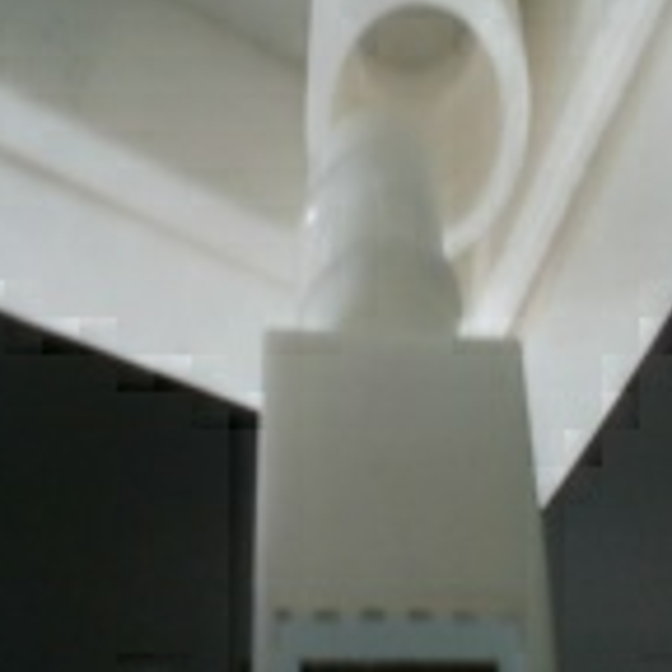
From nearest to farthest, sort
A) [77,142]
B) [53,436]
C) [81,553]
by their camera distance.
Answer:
1. [77,142]
2. [53,436]
3. [81,553]

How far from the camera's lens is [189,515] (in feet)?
0.678

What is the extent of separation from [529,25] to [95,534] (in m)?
0.146

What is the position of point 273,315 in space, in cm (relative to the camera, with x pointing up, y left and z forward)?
(0.2, 1.1, 13.2)

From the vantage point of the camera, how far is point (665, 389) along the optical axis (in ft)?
0.587

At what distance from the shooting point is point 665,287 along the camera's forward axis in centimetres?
12.5

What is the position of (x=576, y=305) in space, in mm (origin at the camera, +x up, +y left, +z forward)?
(3, -42, 128)

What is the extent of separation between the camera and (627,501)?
0.199 m

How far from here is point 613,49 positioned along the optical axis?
0.358ft

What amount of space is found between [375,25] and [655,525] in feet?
0.409

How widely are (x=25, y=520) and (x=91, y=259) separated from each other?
10.1 cm

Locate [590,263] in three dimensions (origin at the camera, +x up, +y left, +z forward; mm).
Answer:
(7, -43, 124)

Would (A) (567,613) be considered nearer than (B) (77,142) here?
No

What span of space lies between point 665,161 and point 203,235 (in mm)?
74

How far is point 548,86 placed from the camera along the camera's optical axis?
120mm

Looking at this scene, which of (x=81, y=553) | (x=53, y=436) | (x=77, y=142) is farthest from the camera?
(x=81, y=553)

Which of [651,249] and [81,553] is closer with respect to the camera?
[651,249]

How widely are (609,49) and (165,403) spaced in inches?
4.65

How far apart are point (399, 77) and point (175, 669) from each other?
15.6 cm

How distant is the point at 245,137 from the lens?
0.127 meters

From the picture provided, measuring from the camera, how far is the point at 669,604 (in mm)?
221

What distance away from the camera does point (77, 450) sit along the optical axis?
0.195 m
